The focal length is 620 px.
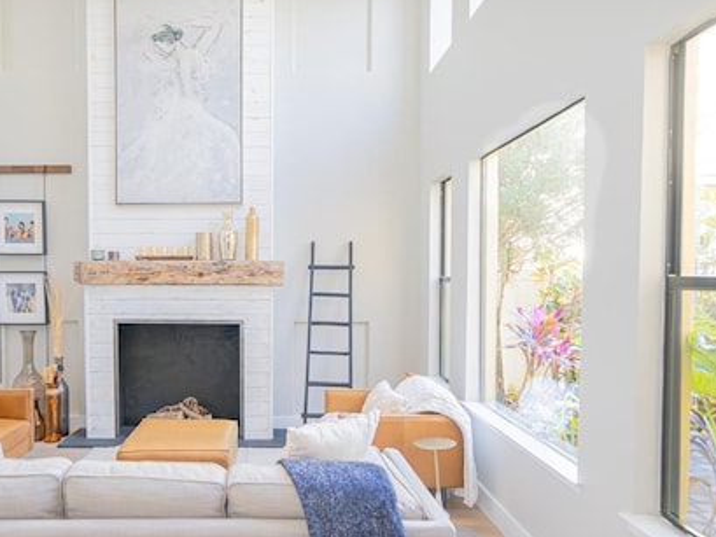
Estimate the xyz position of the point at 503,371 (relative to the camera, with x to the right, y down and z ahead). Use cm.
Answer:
(95, 69, 423)

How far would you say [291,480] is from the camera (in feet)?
7.19

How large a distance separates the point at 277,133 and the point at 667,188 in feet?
13.9

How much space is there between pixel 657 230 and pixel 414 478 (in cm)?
138

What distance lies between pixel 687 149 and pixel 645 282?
0.49 metres

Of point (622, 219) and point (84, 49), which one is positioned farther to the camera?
point (84, 49)

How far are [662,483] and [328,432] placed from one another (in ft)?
4.18

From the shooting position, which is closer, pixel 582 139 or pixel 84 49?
pixel 582 139

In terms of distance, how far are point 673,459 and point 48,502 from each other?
2276 millimetres

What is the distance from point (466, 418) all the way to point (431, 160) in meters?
2.52

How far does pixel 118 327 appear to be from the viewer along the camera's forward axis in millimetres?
5414

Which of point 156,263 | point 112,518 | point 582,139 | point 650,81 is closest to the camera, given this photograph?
point 112,518

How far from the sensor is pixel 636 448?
7.92ft

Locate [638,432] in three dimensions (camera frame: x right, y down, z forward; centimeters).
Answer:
(103, 61, 241)

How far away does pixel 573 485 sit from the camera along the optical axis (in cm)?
287

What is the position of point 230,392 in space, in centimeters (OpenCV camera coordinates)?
(-124, 120, 581)

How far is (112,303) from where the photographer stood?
5389 millimetres

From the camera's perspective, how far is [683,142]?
2.41m

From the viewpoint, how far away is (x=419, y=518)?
2.25m

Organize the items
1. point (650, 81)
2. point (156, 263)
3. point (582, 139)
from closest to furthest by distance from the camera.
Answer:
point (650, 81) → point (582, 139) → point (156, 263)

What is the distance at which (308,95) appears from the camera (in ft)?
20.0

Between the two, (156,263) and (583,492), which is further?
(156,263)

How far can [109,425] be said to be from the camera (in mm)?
5376
